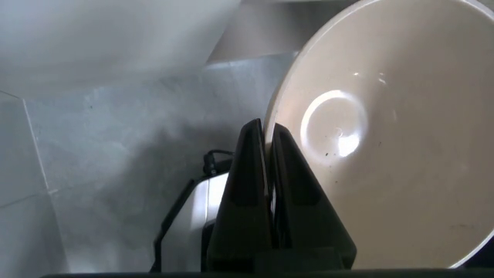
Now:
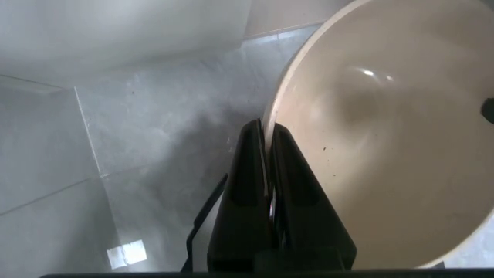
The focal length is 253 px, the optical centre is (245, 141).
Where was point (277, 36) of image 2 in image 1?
[229, 64]
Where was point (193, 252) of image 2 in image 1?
[161, 260]
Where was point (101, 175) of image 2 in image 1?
[49, 191]
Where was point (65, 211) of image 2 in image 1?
[14, 228]
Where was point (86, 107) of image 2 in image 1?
[37, 120]
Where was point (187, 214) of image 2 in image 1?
[145, 227]
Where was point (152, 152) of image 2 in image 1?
[109, 166]
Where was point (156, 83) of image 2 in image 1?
[116, 99]
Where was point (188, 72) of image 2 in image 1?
[148, 90]
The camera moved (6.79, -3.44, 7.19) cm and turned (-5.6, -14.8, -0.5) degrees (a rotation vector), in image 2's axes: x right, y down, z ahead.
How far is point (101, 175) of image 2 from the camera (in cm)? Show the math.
Match in image 1: (49, 191)
Lens distortion: small
Without the rotation = (49, 191) rotated by (5.6, 14.8, 0.5) degrees = (139, 159)
Shift in x = 139 − 101 = 38 px
Pixels from centre = 139 − 245 = -106 px
Depth = (focal length × move right − pixels from centre × move ahead) / shift = (253 × 6.79 − (-106) × 7.19) / 38 = (1717.87 − (-762.14)) / 38 = 2480.01 / 38 = 65.3 cm
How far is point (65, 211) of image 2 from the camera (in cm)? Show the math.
Match in image 1: (14, 228)
Lens distortion: small
Without the rotation = (14, 228) rotated by (5.6, 14.8, 0.5) degrees = (116, 188)
Shift in x = 116 − 65 = 51 px
Pixels from centre = 116 − 245 = -129 px
Depth = (focal length × move right − pixels from centre × move ahead) / shift = (253 × 6.79 − (-129) × 7.19) / 51 = (1717.87 − (-927.51)) / 51 = 2645.38 / 51 = 51.9 cm
